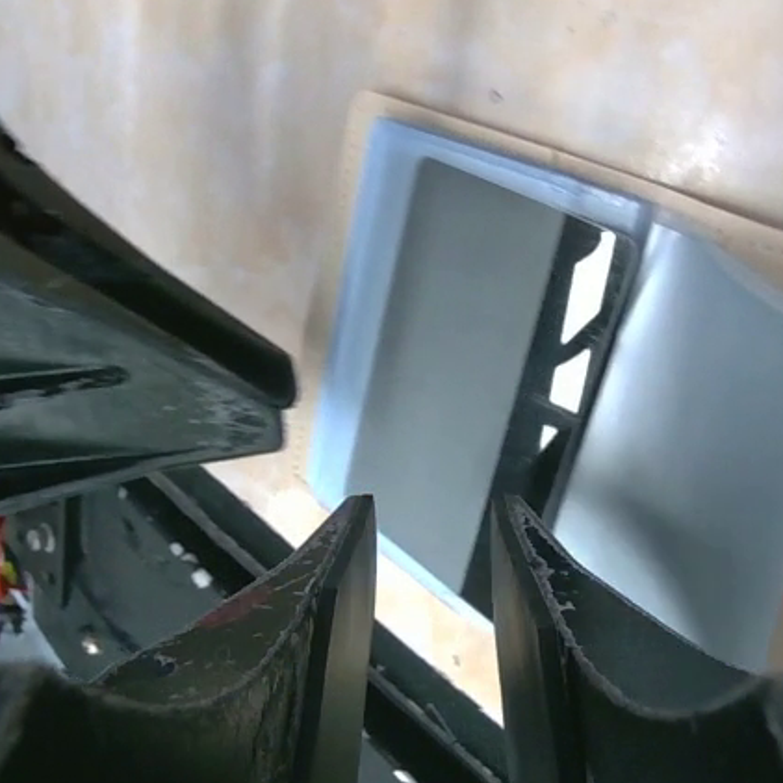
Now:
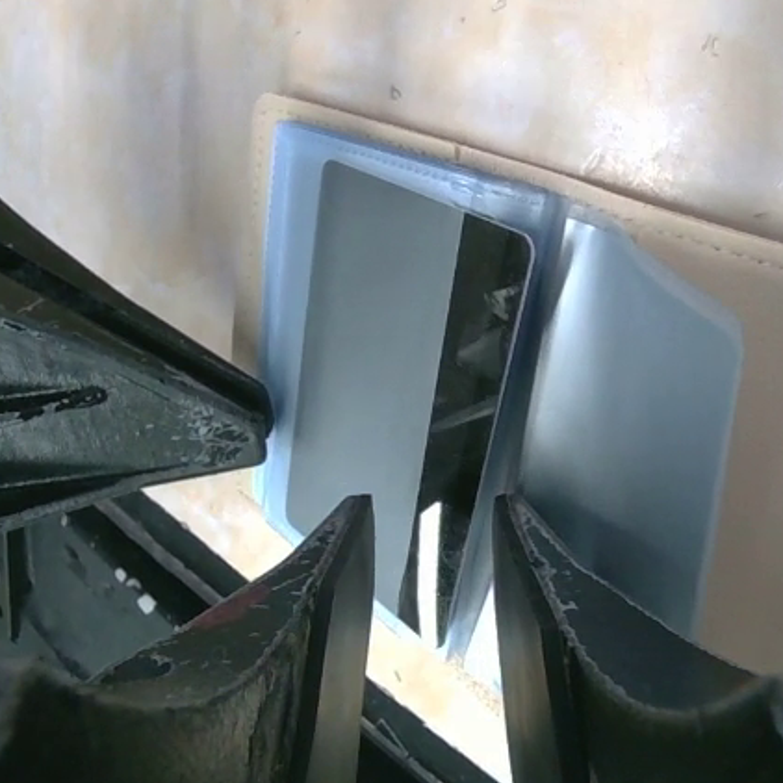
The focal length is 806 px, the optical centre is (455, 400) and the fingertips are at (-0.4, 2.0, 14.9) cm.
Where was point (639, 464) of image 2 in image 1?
[709, 465]
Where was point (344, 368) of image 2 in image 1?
[423, 358]
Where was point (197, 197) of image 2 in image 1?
[284, 187]
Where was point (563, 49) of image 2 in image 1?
[671, 63]
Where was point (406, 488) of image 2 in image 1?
[479, 475]
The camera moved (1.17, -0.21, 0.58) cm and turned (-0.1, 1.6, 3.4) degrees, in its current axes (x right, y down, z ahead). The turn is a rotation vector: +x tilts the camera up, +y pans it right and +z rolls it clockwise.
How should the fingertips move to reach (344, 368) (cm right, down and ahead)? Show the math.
Same point in image 1: (423, 358)
Lens distortion: small
Without the rotation = (423, 358) rotated by (0.1, -1.6, -3.4) degrees = (398, 359)
Disparity in x = 398 - 344 = 54 px
Pixels from centre = 398 - 455 = -57 px
Depth = (focal length * move right - pixels from centre * move ahead) / disparity = (806 * 1.17 - (-57) * 0.58) / 54 = (943.02 - (-33.06)) / 54 = 976.08 / 54 = 18.1 cm
Right of the camera = (x - centre x) * depth / focal length = (344 - 455) * 18.1 / 806 = -2.5 cm
Down from the camera = (y - centre y) * depth / focal length = (368 - 400) * 18.1 / 806 = -0.7 cm
From the fingertips = (right, down, depth) - fingertips = (-2.5, -0.7, 18.1) - (-0.4, 2.0, 14.9) = (-2.1, -2.7, 3.2) cm
Is that point where the fingertips would close? no
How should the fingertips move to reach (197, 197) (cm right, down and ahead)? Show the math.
Same point in image 1: (284, 187)
Lens distortion: small
Without the rotation = (284, 187) rotated by (0.1, -1.6, -3.4) degrees = (248, 195)
Disparity in x = 248 - 197 = 51 px
Pixels from centre = 248 - 455 = -207 px
Depth = (focal length * move right - pixels from centre * move ahead) / disparity = (806 * 1.17 - (-207) * 0.58) / 51 = (943.02 - (-120.06)) / 51 = 1063.08 / 51 = 20.8 cm
Right of the camera = (x - centre x) * depth / focal length = (197 - 455) * 20.8 / 806 = -6.7 cm
Down from the camera = (y - centre y) * depth / focal length = (197 - 400) * 20.8 / 806 = -5.2 cm
From the fingertips = (right, down, depth) - fingertips = (-6.7, -5.2, 20.8) - (-0.4, 2.0, 14.9) = (-6.3, -7.2, 5.9) cm
Is that point where the fingertips would close? no
